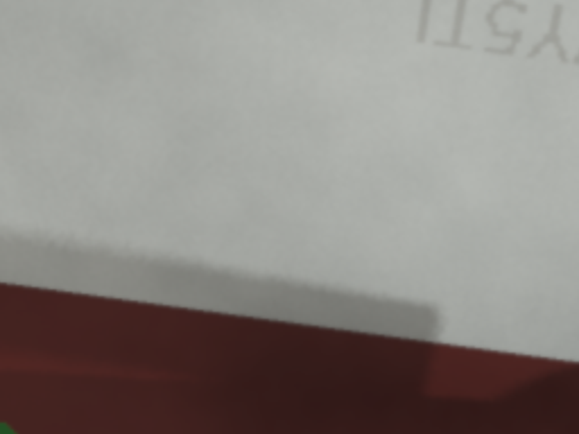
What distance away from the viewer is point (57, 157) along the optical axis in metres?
0.115

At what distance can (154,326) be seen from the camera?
12.5cm

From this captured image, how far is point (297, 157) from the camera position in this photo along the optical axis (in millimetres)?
109

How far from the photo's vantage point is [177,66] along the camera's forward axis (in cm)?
10.6

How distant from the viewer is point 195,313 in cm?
12.2

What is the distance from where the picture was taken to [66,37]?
0.350ft
